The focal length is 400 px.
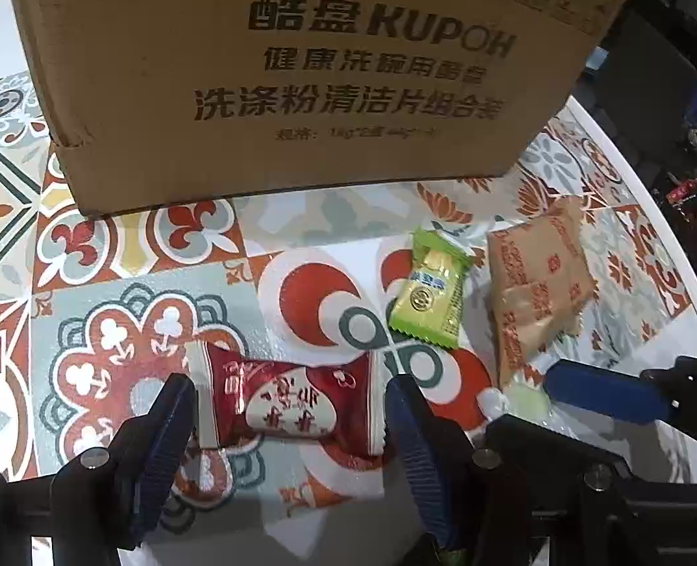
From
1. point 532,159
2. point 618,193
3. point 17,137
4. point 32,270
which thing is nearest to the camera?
point 32,270

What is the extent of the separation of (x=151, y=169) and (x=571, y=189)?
10.47 inches

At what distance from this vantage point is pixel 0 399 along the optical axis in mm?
99

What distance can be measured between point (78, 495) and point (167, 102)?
11.3 centimetres

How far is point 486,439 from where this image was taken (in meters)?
0.132

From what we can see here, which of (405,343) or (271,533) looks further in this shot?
(405,343)

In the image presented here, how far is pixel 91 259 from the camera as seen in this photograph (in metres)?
0.136

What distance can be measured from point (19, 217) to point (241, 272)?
0.110 m

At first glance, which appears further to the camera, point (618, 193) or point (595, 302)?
point (618, 193)

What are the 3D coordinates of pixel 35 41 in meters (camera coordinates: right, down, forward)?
(-0.081, -0.067, 0.068)

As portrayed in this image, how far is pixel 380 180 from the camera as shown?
0.191 meters

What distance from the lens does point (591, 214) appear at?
24.4cm

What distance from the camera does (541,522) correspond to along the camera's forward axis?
0.222 feet

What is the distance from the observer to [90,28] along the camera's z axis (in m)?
0.073

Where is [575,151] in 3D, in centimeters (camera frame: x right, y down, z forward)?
(19.4, -10.7, 28.5)

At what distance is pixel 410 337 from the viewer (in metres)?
0.158

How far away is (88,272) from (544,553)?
0.731ft

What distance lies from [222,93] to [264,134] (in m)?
0.026

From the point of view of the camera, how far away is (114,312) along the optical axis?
0.423 ft

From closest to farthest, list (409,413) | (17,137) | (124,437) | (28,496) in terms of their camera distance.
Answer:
(28,496) → (124,437) → (409,413) → (17,137)

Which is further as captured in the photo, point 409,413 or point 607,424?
point 607,424

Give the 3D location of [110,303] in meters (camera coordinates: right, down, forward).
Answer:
(-0.088, 0.008, 0.130)

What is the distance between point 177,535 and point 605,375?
16.7 centimetres
